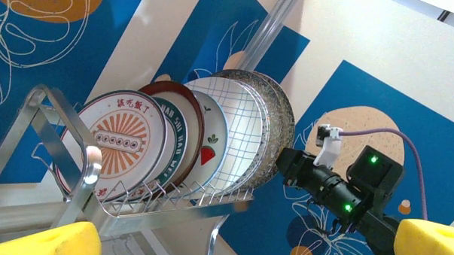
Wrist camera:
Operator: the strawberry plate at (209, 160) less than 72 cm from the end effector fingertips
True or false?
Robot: True
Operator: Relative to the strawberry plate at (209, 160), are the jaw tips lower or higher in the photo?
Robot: Lower
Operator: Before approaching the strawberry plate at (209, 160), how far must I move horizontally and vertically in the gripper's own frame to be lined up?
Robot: 5.9 cm left, then 20.3 cm down
